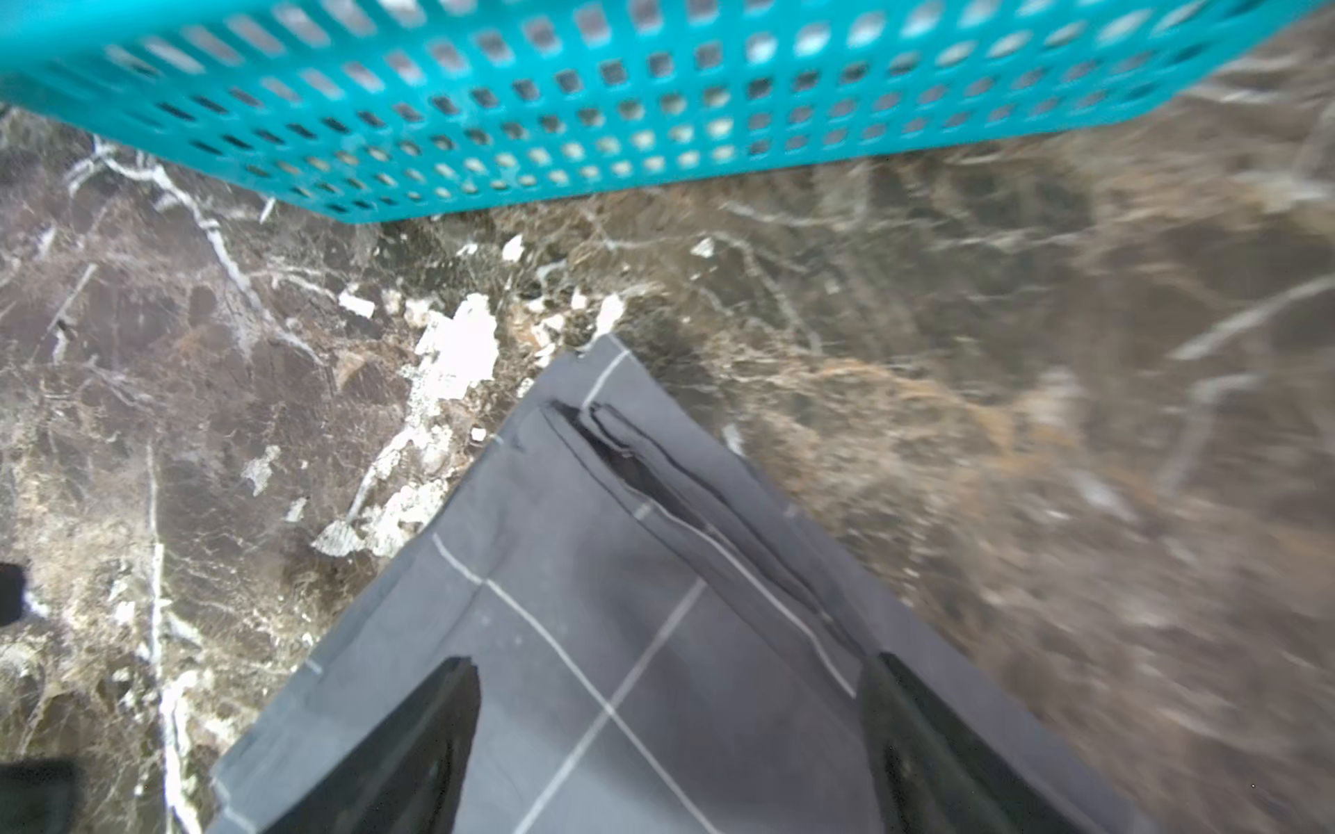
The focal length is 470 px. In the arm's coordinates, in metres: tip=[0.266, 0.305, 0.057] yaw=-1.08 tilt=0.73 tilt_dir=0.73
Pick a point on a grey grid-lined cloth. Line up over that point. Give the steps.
Grey grid-lined cloth: pixel (660, 615)
Where the gripper would land: (695, 642)
Offset right in the picture ≈ -0.011 m
Offset up in the picture ≈ 0.007 m
Picture right, in the arm's axes = (cos(yaw), sin(yaw)) = (cos(-1.08), sin(-1.08)) = (0.471, -0.882)
Picture up, in the arm's axes = (-sin(yaw), cos(yaw)) = (0.882, 0.471)
Move = offset right × picture right + offset up × picture up = -0.011 × (0.471, -0.882) + 0.007 × (0.882, 0.471) = (0.001, 0.013) m
Target = tip + move = (0.266, 0.305) + (0.001, 0.013) = (0.267, 0.318) m
Length of the move = √(0.001² + 0.013²) = 0.013 m
Already lined up (within 0.02 m)? 0.013 < 0.02, so yes
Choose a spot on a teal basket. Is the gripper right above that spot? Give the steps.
Teal basket: pixel (363, 108)
Where the gripper would land: (695, 642)
Offset right in the picture ≈ -0.072 m
Offset up in the picture ≈ 0.124 m
Picture right, in the arm's axes = (cos(yaw), sin(yaw)) = (cos(-1.08), sin(-1.08)) = (0.471, -0.882)
Picture up, in the arm's axes = (-sin(yaw), cos(yaw)) = (0.882, 0.471)
Move = offset right × picture right + offset up × picture up = -0.072 × (0.471, -0.882) + 0.124 × (0.882, 0.471) = (0.075, 0.122) m
Target = tip + move = (0.266, 0.305) + (0.075, 0.122) = (0.341, 0.427) m
Length of the move = √(0.075² + 0.122²) = 0.143 m
Lined up (within 0.02 m)? 0.143 ≥ 0.02, so no
